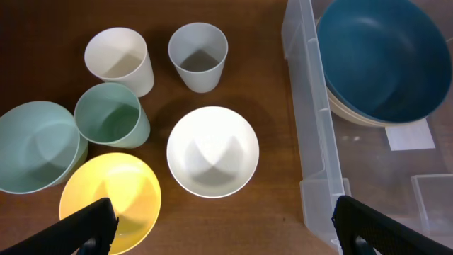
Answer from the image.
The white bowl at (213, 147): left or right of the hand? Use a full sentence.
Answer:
Horizontally, the white bowl at (213, 147) is offset from the gripper to the left.
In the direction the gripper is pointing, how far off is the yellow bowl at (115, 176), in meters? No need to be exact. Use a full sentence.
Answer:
Projected onto the approach axis, the distance from the fingertips to the yellow bowl at (115, 176) comes to 0.19 m.
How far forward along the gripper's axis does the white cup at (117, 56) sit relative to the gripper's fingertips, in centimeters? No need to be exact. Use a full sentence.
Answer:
Counting only the direction the gripper points, the white cup at (117, 56) is ahead of the jaw tips by 28 cm.
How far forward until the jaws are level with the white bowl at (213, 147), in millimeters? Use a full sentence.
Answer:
In the pointing direction, the distance still to close between the jaws and the white bowl at (213, 147) is 226 mm.
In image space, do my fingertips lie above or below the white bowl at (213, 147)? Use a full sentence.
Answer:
In the image, the fingertips are below the white bowl at (213, 147).
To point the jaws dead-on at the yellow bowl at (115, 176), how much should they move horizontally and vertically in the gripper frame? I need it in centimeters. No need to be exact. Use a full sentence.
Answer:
To center the yellow bowl at (115, 176) on the tool axis, the gripper moves 16 cm left and 13 cm down.
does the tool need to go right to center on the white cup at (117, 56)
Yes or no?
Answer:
no
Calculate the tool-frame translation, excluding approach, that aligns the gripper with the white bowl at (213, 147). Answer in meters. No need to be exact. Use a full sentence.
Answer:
The in-plane displacement from the gripper axis to the white bowl at (213, 147) amounts to 0.02 m left and 0.11 m down.
